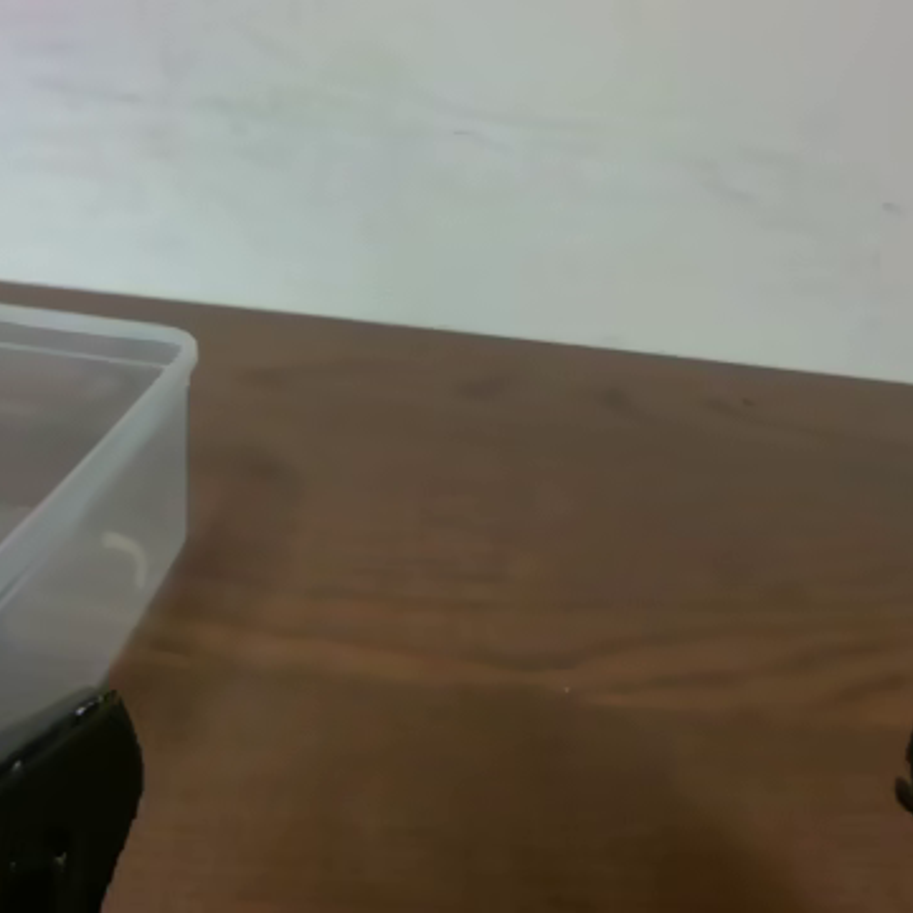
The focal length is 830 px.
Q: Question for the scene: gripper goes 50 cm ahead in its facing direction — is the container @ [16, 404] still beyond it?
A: no
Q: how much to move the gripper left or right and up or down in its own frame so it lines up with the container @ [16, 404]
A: left: 21.5 cm, down: 5.7 cm
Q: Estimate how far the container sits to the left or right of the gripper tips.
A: left: 21.5 cm
